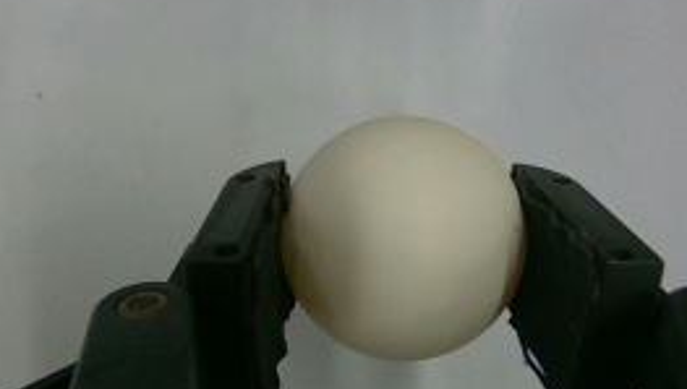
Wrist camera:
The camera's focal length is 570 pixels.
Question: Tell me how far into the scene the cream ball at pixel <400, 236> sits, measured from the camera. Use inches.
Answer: Somewhere near 2.9 inches.

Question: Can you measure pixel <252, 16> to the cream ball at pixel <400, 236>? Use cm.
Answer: Around 10.6 centimetres, point to point.

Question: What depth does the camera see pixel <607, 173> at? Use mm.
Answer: Looks like 159 millimetres.

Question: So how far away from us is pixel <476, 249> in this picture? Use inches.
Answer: Estimated at 2.9 inches.

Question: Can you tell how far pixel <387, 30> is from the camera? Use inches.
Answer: 6.2 inches, roughly.

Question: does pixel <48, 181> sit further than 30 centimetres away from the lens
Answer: no

